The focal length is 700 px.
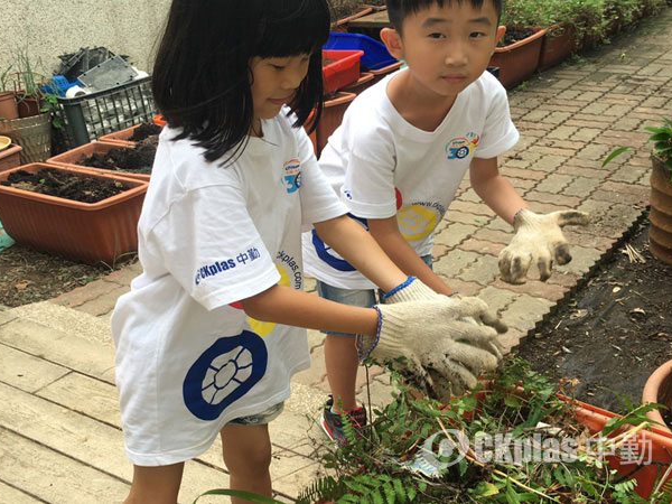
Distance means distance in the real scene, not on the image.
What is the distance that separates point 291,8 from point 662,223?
2745mm

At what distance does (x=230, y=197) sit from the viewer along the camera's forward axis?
52.1 inches

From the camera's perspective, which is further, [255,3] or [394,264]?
[394,264]

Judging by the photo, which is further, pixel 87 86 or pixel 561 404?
pixel 87 86

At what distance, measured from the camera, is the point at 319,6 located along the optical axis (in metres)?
1.33

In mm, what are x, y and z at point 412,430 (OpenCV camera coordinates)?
(154, 358, 1403)

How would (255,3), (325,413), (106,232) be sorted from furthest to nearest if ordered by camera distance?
(106,232) → (325,413) → (255,3)

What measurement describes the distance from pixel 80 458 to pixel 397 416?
130 centimetres

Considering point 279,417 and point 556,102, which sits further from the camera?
point 556,102

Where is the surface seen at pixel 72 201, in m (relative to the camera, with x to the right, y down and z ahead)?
(-1.36, -0.26, 3.59)

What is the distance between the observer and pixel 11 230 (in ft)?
13.0

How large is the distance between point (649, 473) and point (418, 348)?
51 cm

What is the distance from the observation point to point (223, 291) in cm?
130

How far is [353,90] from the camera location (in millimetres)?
4817

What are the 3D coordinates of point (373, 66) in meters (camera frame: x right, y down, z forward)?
(0.29, -1.42, 5.35)

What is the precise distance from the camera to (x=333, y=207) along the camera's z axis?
168 cm

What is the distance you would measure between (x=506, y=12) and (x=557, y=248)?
5.76 m

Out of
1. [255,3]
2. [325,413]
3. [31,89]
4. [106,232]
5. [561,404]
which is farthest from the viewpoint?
[31,89]

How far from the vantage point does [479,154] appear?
2110mm

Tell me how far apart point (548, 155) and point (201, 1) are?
4.07 metres

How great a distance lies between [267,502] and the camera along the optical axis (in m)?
1.33

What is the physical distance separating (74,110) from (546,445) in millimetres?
4172

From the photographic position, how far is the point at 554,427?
147 centimetres
